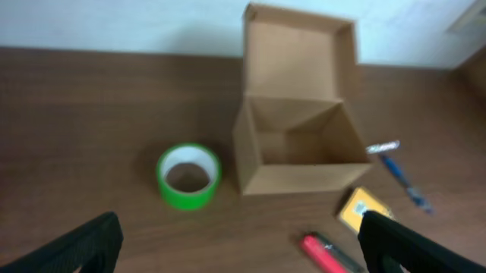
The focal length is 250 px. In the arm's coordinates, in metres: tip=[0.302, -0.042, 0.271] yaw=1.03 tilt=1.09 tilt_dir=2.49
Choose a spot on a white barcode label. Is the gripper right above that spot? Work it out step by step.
White barcode label: pixel (358, 208)
Going straight down, the gripper lands: below the picture
Offset right in the picture ≈ 0.266 m
Offset up in the picture ≈ 0.120 m
Picture right, in the arm's axes = (cos(yaw), sin(yaw)) = (cos(1.03), sin(1.03)) = (0.515, 0.857)
Picture up, in the arm's axes = (-sin(yaw), cos(yaw)) = (-0.857, 0.515)
Move = offset right × picture right + offset up × picture up = 0.266 × (0.515, 0.857) + 0.120 × (-0.857, 0.515) = (0.034, 0.290) m
Goal = tip + move = (0.302, -0.042) + (0.034, 0.290) = (0.336, 0.248) m
Distance to move = √(0.034² + 0.290²) = 0.292 m
Lined up (within 0.02 m)? 0.292 ≥ 0.02, so no
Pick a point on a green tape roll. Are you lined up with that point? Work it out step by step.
Green tape roll: pixel (187, 152)
Going straight down, the gripper lands: below the picture
Offset right in the picture ≈ -0.036 m
Offset up in the picture ≈ 0.180 m
Picture right, in the arm's axes = (cos(yaw), sin(yaw)) = (cos(1.03), sin(1.03)) = (0.515, 0.857)
Picture up, in the arm's axes = (-sin(yaw), cos(yaw)) = (-0.857, 0.515)
Move = offset right × picture right + offset up × picture up = -0.036 × (0.515, 0.857) + 0.180 × (-0.857, 0.515) = (-0.173, 0.062) m
Goal = tip + move = (0.302, -0.042) + (-0.173, 0.062) = (0.129, 0.020) m
Distance to move = √((-0.173)² + 0.062²) = 0.184 m
Lined up (within 0.02 m)? 0.184 ≥ 0.02, so no
